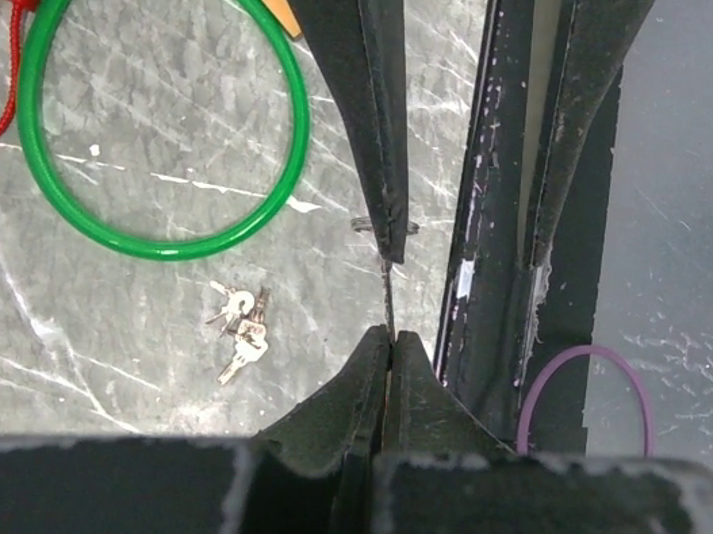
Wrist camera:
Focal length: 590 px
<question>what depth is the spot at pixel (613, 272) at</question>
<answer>Its depth is about 45.9 centimetres.</answer>
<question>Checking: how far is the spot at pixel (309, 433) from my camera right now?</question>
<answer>Around 8.3 centimetres.</answer>
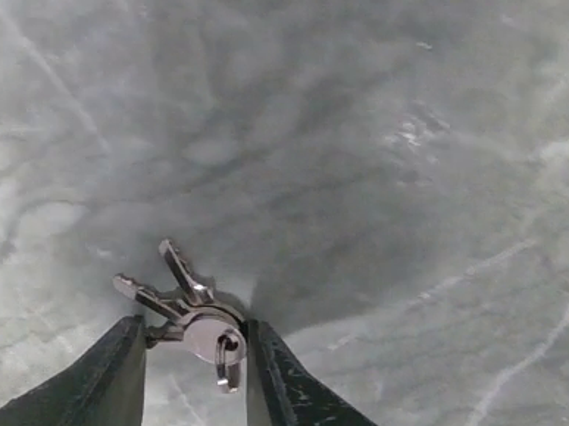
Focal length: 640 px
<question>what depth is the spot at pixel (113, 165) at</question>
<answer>Its depth is about 12.8 centimetres.</answer>
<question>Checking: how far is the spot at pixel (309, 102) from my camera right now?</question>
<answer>Around 12.1 centimetres.</answer>
